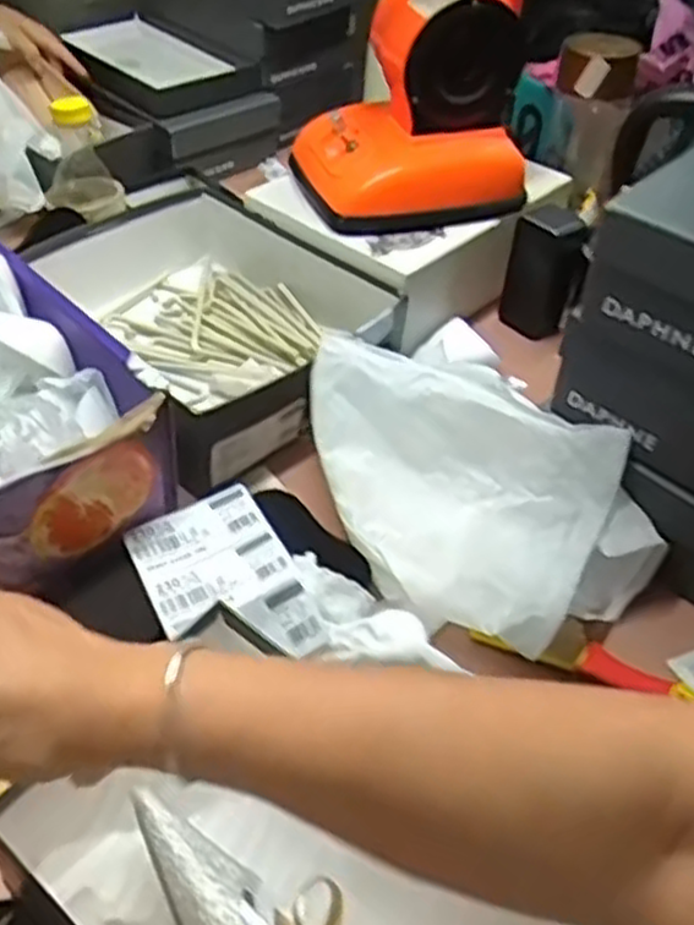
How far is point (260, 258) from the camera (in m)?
0.833
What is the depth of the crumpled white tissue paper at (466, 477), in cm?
68.5
